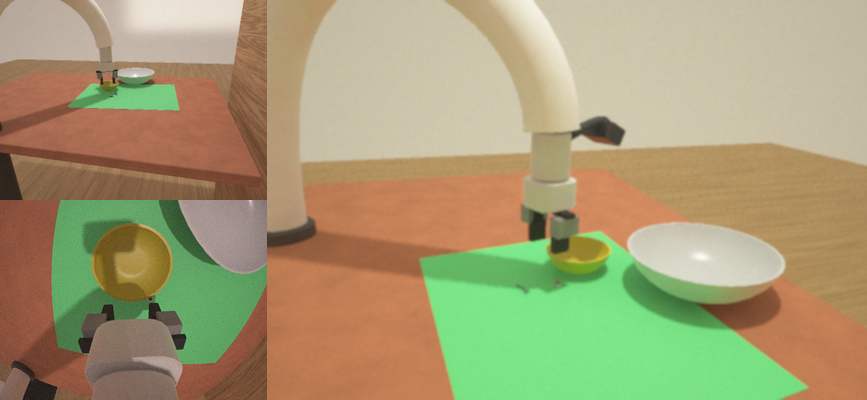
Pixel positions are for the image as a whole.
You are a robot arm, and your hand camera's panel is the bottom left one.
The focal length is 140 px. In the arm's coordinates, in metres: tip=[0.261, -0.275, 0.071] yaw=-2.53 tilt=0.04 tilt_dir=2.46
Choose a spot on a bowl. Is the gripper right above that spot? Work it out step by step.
Bowl: at (132, 262)
Spot straight below the gripper: (130, 294)
Error right in the picture ≈ 0.004 m
Error up in the picture ≈ 0.047 m
Picture right, in the arm's axes = (cos(yaw), sin(yaw)) = (cos(-2.53), sin(-2.53)) = (-0.819, -0.574)
Picture up, in the arm's axes = (-sin(yaw), cos(yaw)) = (0.574, -0.819)
Move = error right * picture right + error up * picture up = 0.004 * (-0.819, -0.574) + 0.047 * (0.574, -0.819) = (0.024, -0.041) m
New position = tip + move = (0.261, -0.275) + (0.024, -0.041) = (0.285, -0.316) m
Distance to move = sqrt(0.024^2 + (-0.041)^2) = 0.048 m
Lined up (within 0.02 m)? 0.048 >= 0.02, so no
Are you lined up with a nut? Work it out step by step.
Nut: at (150, 299)
Spot straight below the gripper: (130, 294)
Error right in the picture ≈ 0.029 m
Error up in the picture ≈ -0.008 m
Picture right, in the arm's axes = (cos(yaw), sin(yaw)) = (cos(-2.53), sin(-2.53)) = (-0.819, -0.574)
Picture up, in the arm's axes = (-sin(yaw), cos(yaw)) = (0.574, -0.819)
Move = error right * picture right + error up * picture up = 0.029 * (-0.819, -0.574) + (-0.008) * (0.574, -0.819) = (-0.028, -0.010) m
New position = tip + move = (0.261, -0.275) + (-0.028, -0.010) = (0.233, -0.285) m
Distance to move = sqrt((-0.028)^2 + (-0.010)^2) = 0.030 m
Lined up (within 0.02 m)? 0.030 >= 0.02, so no
